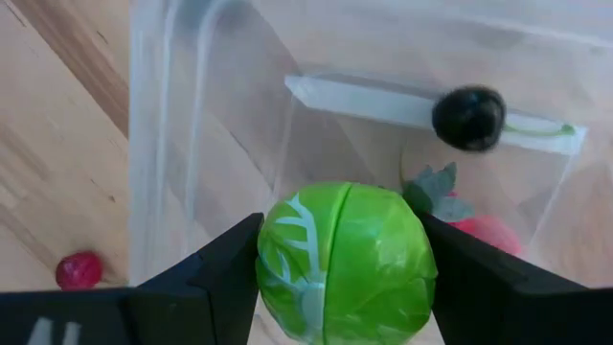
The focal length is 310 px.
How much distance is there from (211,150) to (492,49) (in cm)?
13.1

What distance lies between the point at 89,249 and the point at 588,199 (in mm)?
256

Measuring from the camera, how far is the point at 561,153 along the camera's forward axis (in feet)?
0.427

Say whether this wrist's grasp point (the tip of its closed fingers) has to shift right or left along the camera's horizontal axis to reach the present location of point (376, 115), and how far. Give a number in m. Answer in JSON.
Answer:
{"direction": "right", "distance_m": 0.019}

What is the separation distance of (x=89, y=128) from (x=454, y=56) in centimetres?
17.5

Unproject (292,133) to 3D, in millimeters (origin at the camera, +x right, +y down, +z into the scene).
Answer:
(-8, -19, 145)

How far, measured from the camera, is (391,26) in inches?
4.91

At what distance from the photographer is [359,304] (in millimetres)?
73

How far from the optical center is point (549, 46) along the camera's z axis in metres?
0.120

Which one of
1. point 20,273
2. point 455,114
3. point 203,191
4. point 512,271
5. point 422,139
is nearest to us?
point 512,271

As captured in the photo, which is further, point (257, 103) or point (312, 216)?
point (257, 103)

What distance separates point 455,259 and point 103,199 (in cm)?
17.3

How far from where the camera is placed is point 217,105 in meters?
0.146

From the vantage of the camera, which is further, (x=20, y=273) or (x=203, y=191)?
(x=20, y=273)

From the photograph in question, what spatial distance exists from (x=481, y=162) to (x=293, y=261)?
0.103 metres

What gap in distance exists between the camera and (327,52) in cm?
13.1

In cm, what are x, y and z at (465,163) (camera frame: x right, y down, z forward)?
(6.9, -0.4, 13.6)

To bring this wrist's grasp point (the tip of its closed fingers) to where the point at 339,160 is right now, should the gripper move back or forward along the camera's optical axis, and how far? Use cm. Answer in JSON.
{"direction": "forward", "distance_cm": 3.5}

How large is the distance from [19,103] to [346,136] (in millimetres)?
165

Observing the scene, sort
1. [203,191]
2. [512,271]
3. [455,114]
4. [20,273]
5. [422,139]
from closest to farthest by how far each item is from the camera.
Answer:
1. [512,271]
2. [455,114]
3. [422,139]
4. [203,191]
5. [20,273]

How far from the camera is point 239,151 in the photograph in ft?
0.498

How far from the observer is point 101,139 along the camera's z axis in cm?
15.7

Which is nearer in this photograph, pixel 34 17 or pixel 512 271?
pixel 512 271

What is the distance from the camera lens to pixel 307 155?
14.7 cm

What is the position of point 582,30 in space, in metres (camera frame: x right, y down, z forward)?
(0.104, -0.055, 0.117)

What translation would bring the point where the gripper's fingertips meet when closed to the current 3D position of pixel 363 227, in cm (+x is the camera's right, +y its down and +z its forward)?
(0.2, -0.5, -3.4)

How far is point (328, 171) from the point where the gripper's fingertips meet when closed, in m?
0.042
